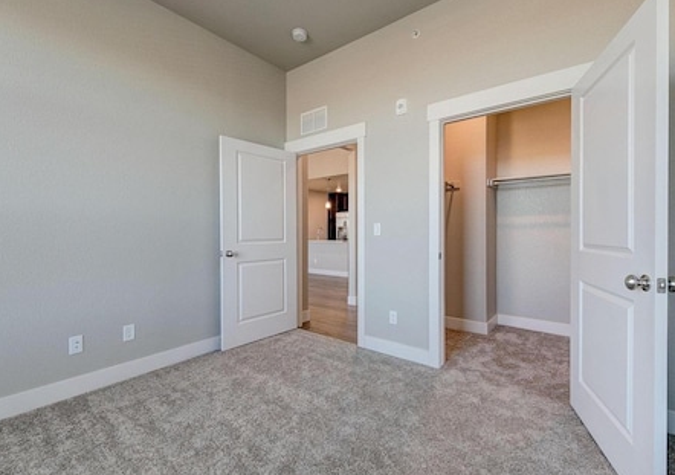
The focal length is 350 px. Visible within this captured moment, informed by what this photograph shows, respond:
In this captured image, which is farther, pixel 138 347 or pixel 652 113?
pixel 138 347

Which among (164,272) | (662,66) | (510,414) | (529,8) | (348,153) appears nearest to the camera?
(662,66)

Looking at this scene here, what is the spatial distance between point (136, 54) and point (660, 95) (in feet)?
10.3

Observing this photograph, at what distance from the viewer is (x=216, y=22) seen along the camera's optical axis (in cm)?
306

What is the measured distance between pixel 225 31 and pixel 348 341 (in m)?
3.03

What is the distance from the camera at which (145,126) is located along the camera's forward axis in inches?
109

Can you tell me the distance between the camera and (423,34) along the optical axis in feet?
9.34

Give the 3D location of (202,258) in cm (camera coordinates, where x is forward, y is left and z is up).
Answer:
(310, 119, -21)

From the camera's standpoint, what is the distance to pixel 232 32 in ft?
10.5

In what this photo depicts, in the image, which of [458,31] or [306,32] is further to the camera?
[306,32]

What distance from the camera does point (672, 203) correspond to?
1.74 m

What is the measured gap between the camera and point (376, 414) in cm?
196

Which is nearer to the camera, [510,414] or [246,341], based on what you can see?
[510,414]

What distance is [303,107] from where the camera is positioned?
146 inches

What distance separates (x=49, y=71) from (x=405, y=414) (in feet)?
10.00

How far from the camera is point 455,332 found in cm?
364

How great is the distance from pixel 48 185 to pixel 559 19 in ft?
11.0

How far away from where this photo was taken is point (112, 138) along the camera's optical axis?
8.47ft

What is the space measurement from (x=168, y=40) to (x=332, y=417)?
3070 mm

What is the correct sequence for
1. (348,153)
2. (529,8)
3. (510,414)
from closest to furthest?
(510,414), (529,8), (348,153)

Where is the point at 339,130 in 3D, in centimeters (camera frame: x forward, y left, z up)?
(335, -3, 98)

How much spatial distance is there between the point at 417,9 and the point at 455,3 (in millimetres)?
316

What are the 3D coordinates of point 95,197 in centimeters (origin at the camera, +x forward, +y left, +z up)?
(247, 166, 25)
